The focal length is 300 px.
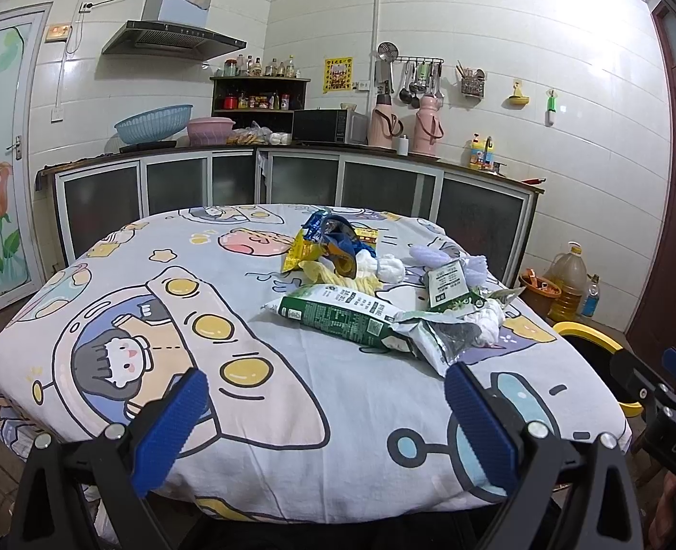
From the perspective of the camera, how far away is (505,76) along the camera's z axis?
139.3 cm

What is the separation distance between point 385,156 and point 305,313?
1386mm

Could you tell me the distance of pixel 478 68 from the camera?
1.465 m

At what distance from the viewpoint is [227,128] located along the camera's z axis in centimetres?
177.4

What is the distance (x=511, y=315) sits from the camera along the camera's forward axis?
397mm

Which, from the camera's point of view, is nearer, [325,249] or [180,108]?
[325,249]

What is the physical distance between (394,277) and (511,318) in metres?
0.195

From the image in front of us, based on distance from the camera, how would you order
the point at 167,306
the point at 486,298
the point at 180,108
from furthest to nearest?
1. the point at 180,108
2. the point at 486,298
3. the point at 167,306

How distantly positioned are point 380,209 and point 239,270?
128.7 cm

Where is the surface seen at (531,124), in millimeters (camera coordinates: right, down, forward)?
(1265, -985, 1432)

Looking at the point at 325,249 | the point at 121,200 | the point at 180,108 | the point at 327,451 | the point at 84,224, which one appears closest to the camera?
the point at 327,451

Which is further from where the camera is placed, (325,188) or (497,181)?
(325,188)

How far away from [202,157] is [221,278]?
4.944 feet

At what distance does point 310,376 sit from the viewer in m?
0.244

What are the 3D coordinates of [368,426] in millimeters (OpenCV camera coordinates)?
(24, 114, 201)

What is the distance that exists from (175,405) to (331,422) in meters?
0.147

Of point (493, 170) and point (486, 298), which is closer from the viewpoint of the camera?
point (486, 298)

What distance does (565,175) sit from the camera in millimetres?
1419

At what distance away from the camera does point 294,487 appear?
0.158 metres

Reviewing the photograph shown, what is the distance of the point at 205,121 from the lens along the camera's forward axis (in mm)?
1633

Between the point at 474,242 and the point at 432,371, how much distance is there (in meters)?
1.328

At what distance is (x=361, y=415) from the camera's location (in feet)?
0.689

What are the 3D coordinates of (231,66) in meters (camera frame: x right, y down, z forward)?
(-0.871, -1.774, 1.917)
